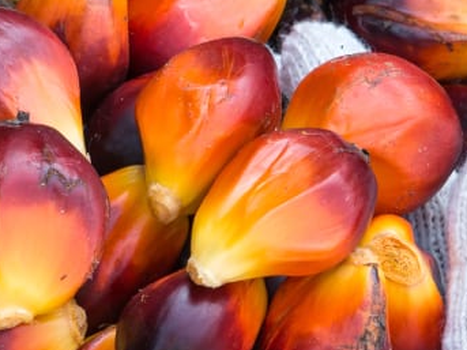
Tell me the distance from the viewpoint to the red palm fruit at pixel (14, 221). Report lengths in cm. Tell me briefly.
37.7 centimetres.
